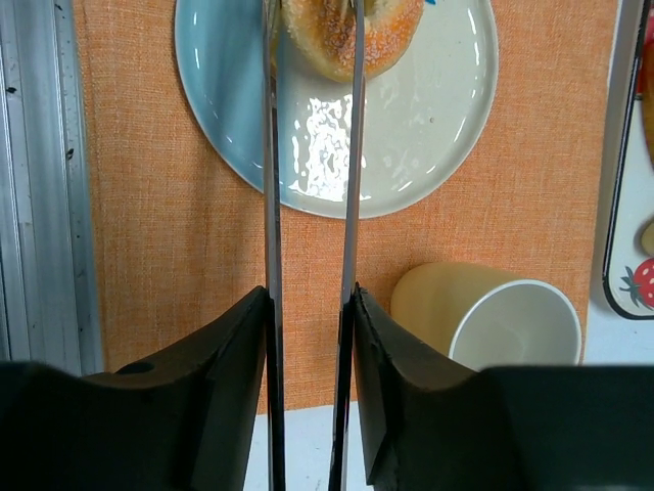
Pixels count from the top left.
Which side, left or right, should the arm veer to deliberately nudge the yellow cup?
right
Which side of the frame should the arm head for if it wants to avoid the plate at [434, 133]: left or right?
left
